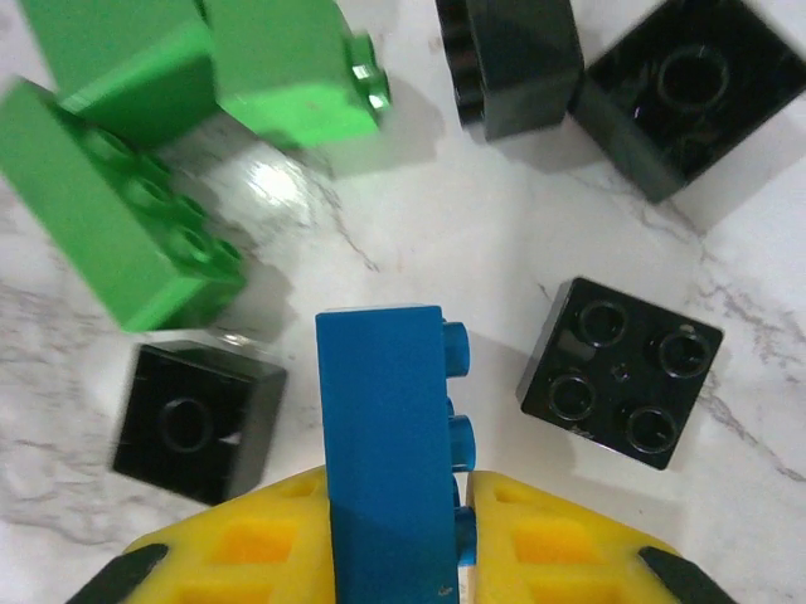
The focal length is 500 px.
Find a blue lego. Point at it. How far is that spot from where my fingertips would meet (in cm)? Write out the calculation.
Where the fingertips would meet: at (405, 497), depth ≈ 9.3 cm
Blue lego: at (396, 441), depth ≈ 7.4 cm
Ahead = object depth − fingertip depth = 7.4 − 9.3 = -1.9 cm
Right of the fingertips ≈ -0.2 cm
Down from the fingertips ≈ -1.6 cm
Total distance = √(ahead² + right² + down²) = √((-1.9)² + (-0.2)² + (-1.6)²) = 2.5 cm
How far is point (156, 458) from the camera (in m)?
0.12
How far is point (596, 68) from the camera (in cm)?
9.9
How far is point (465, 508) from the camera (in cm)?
8.1
